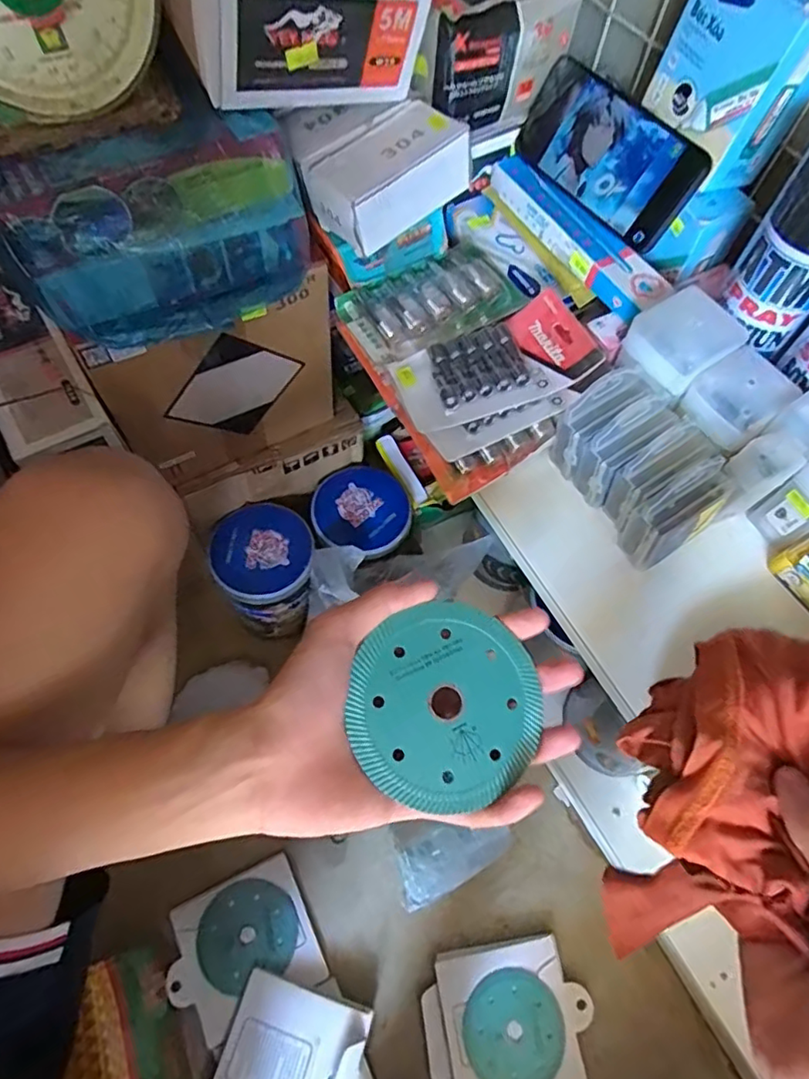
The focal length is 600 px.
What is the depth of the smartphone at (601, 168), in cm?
48.1
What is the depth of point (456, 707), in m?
0.302
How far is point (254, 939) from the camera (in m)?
0.622
